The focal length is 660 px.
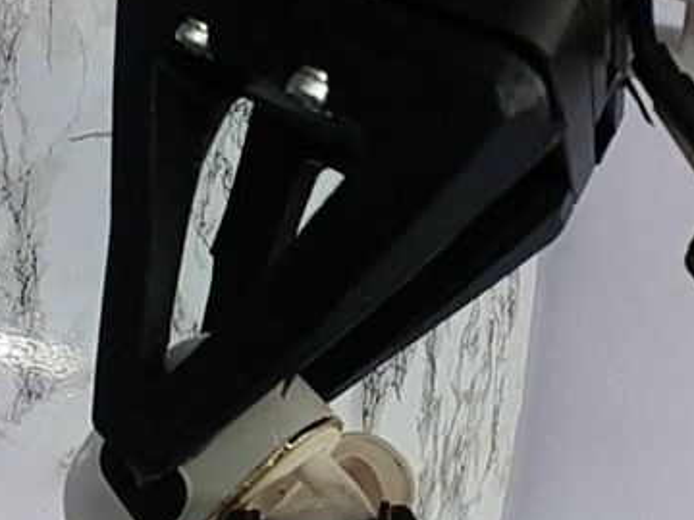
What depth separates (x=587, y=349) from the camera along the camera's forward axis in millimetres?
736

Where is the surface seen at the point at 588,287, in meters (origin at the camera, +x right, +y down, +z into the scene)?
(0.285, 0.036, 0.750)

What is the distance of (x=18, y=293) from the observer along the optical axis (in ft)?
0.830

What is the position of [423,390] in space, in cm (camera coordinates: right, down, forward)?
(6.3, 10.7, 53.8)

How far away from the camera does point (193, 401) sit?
3.58 inches

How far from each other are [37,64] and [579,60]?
247 millimetres

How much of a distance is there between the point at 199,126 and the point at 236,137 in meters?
0.264

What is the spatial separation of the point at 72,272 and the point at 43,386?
52 mm

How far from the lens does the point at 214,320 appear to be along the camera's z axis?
0.415 feet

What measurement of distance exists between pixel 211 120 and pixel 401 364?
42.6cm

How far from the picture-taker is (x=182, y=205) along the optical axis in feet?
0.326

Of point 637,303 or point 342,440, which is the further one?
point 637,303

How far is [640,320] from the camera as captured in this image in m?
0.708

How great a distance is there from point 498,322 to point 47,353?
48.9cm

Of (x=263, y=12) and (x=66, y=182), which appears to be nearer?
(x=263, y=12)

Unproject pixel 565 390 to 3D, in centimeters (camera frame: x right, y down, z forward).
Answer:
(25.4, 15.4, 73.9)

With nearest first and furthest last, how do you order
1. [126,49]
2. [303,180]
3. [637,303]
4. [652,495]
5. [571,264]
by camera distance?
1. [126,49]
2. [303,180]
3. [652,495]
4. [637,303]
5. [571,264]

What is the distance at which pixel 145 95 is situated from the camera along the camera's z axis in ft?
0.298

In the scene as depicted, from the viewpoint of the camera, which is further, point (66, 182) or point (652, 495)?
point (652, 495)

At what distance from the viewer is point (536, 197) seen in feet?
0.364

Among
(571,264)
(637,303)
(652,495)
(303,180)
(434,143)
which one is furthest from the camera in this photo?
(571,264)

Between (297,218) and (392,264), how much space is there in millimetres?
55

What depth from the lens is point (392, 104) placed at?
7.2cm
